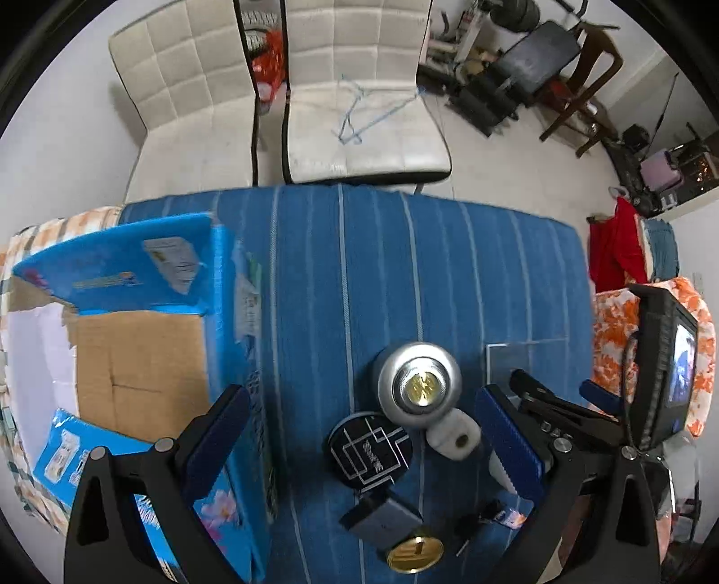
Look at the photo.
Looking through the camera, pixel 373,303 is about 24 cm away.
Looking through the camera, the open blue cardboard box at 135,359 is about 21 cm away.
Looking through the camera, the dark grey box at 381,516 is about 20 cm away.
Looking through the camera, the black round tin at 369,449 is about 21 cm away.
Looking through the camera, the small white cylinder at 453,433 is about 22 cm away.
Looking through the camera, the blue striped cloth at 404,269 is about 25 cm away.
